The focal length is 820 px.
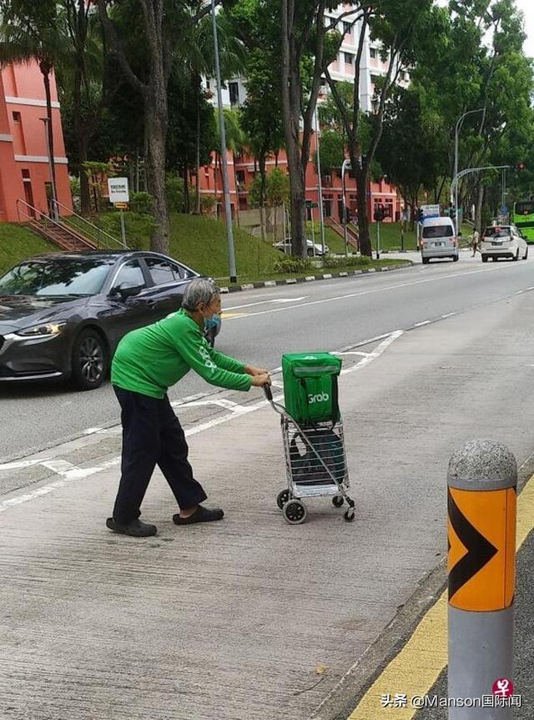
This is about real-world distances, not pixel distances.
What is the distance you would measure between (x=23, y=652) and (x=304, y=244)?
100ft

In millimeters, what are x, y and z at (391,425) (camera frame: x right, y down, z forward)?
(1105, 576, 7258)

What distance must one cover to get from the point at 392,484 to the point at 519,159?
57.9m

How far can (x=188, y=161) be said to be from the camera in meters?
42.7

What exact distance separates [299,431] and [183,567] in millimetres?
1035

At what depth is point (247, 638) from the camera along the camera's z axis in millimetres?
3469

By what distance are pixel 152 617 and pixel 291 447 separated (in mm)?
1495

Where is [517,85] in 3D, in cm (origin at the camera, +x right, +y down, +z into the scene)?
(1504, -1646, 4916)

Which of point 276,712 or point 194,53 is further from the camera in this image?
point 194,53

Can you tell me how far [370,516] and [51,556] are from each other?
188cm

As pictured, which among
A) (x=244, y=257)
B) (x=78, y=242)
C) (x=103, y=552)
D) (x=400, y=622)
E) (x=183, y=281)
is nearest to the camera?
(x=400, y=622)

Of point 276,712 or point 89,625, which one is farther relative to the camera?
point 89,625

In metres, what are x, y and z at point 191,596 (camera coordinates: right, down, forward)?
(-0.36, 1.13, 3.89)

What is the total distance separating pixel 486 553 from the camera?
2.13m

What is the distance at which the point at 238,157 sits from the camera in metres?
74.8

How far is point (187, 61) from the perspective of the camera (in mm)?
37219

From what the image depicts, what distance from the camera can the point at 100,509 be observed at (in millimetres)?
5211

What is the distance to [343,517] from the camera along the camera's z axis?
16.3 feet

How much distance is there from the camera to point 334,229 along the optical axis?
71938 millimetres

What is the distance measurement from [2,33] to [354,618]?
3176cm

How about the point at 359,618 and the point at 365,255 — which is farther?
the point at 365,255

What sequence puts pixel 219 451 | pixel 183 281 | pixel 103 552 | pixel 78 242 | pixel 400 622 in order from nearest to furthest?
1. pixel 400 622
2. pixel 103 552
3. pixel 219 451
4. pixel 183 281
5. pixel 78 242

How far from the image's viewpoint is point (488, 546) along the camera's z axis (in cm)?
213
